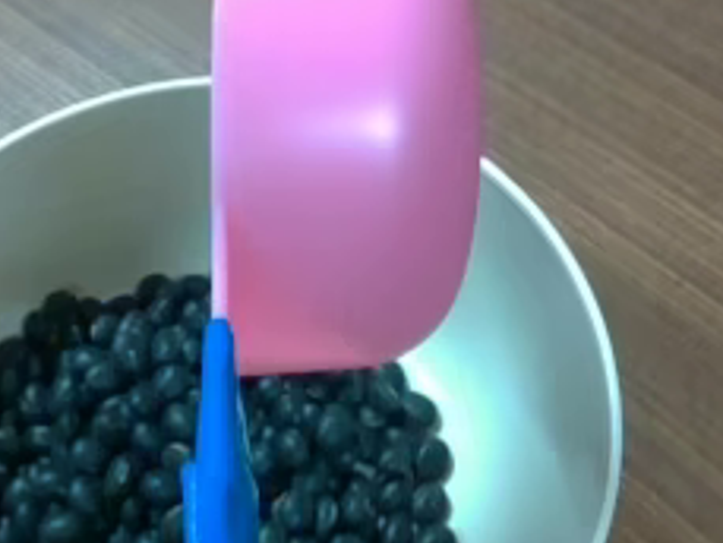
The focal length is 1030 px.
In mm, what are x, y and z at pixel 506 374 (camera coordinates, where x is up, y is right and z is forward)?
(-24, 33, 246)

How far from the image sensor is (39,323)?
26.1 centimetres

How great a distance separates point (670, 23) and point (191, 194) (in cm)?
21.8

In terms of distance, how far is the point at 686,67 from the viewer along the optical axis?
15.26 inches

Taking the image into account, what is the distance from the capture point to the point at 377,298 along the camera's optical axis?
0.138m

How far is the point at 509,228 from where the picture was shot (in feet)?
0.757

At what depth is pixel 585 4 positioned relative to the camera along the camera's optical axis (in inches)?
15.99

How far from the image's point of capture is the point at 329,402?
254mm

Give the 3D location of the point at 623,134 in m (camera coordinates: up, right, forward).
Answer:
(0.047, 0.090, 0.371)

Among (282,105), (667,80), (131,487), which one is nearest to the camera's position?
(282,105)

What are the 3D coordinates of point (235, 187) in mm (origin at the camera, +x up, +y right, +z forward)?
(10, -16, 128)

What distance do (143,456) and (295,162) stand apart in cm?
12.6

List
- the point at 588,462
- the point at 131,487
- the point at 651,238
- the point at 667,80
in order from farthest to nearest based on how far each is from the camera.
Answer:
the point at 667,80 → the point at 651,238 → the point at 131,487 → the point at 588,462

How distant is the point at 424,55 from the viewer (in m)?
0.132

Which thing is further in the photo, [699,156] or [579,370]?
[699,156]

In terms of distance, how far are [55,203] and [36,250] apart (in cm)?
1.4

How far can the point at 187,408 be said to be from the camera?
9.42 inches

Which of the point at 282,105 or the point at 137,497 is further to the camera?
the point at 137,497

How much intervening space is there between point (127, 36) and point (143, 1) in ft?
0.066

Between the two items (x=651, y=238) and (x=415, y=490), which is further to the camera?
(x=651, y=238)

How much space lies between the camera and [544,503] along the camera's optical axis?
0.223m

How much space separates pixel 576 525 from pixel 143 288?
0.132 metres

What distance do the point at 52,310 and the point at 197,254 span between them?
4.2 centimetres
